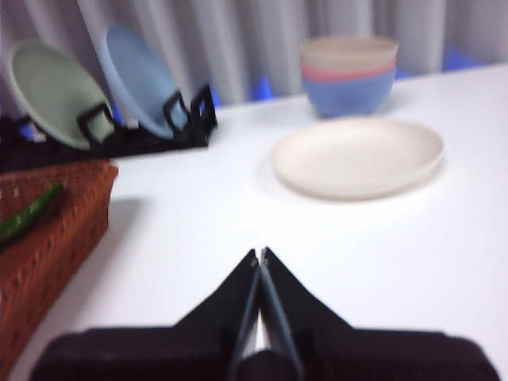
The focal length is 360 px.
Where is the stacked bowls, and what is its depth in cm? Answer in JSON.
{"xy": [348, 75], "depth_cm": 51.5}
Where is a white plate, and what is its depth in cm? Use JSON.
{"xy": [357, 155], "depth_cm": 46.4}
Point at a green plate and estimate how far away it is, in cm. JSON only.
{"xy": [48, 94], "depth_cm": 59.2}
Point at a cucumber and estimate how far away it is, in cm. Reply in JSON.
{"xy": [30, 212], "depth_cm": 39.0}
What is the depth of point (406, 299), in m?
0.258
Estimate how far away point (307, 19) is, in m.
0.722
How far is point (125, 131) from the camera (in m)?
0.667
